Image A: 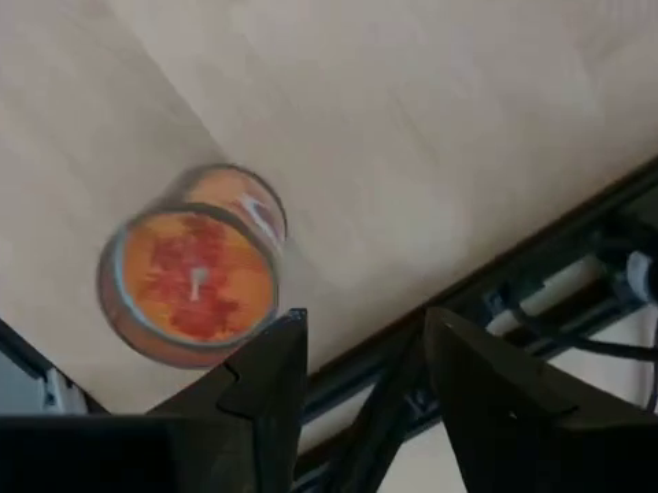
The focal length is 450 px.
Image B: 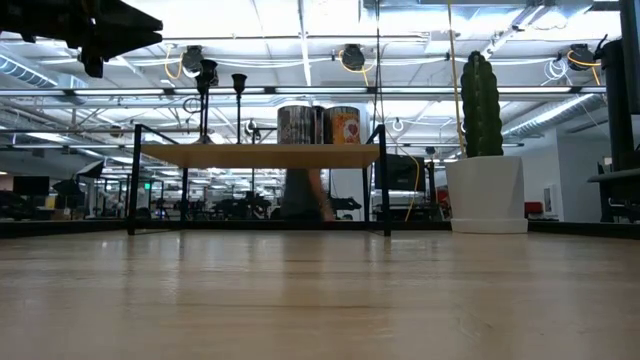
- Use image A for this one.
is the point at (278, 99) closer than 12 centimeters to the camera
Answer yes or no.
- No
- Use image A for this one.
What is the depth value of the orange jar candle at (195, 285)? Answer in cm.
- 19.5 centimeters
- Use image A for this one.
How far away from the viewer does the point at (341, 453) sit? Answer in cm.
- 24.8 centimeters
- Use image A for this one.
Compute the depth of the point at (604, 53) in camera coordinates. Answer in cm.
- 25.1 centimeters
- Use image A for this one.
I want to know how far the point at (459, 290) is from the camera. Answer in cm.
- 28.7 centimeters
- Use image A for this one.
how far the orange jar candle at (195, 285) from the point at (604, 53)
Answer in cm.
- 25.4 centimeters
